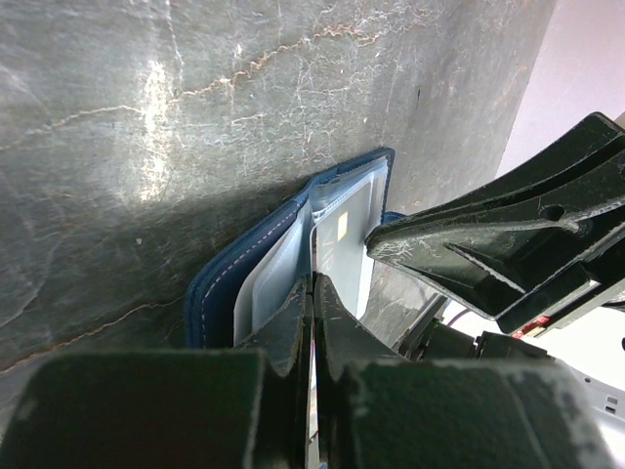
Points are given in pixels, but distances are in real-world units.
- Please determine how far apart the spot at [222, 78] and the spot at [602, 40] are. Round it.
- ~74cm
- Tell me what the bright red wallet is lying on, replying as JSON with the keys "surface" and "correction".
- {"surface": "a grey, stone-like surface", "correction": "the wallet is dark blue, not bright red"}
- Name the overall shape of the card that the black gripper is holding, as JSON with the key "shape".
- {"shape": "rectangle"}
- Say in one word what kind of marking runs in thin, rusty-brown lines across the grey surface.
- Veins
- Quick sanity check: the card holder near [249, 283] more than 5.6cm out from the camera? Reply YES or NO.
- YES
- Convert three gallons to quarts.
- 12 quarts
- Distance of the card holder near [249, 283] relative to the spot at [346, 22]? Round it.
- ~10cm
